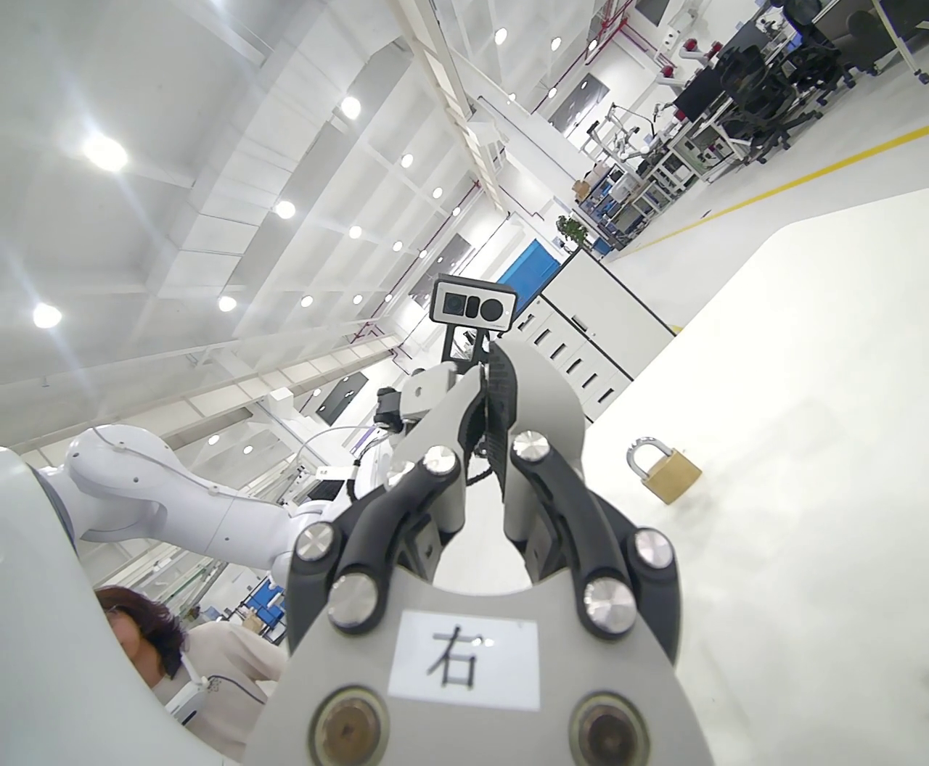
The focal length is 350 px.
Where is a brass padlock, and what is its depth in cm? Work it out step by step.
Location: (672, 474)
Opposite edges: (644, 485), (675, 450)
Apparent size = √((675 - 644)² + (485 - 450)²) = 47 px
True size ≈ 4.1 cm
Depth = focal length × true size / apparent size = 350 × 4.1 / 47 = 30.5 cm
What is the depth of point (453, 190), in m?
5.975
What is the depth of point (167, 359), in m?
3.554
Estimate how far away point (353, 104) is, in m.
3.317
